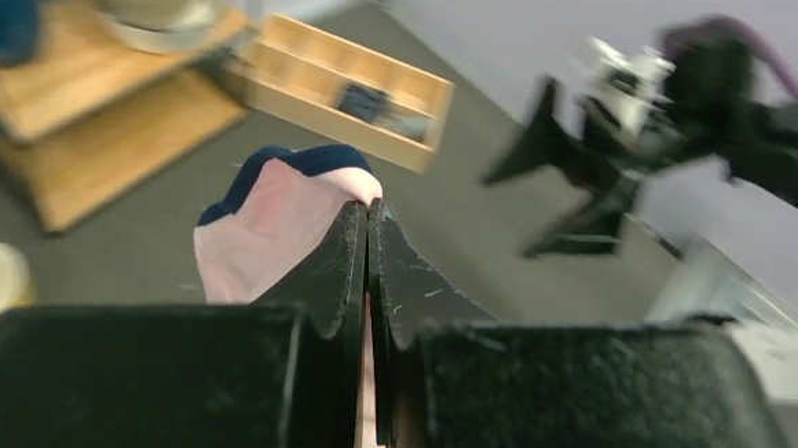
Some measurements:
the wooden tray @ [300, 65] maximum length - 313 millimetres
